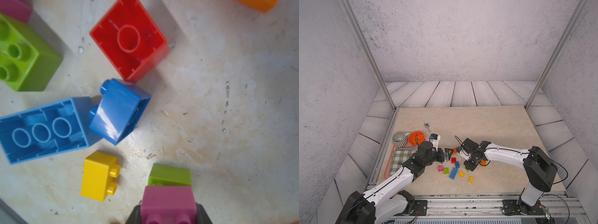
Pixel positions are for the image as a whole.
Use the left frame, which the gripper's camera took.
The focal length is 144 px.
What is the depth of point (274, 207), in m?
0.119
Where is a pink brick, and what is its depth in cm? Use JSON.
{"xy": [167, 200], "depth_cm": 7.8}
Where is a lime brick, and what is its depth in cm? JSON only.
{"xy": [170, 175], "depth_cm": 10.6}
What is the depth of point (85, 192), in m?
0.115
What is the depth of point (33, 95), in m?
0.116
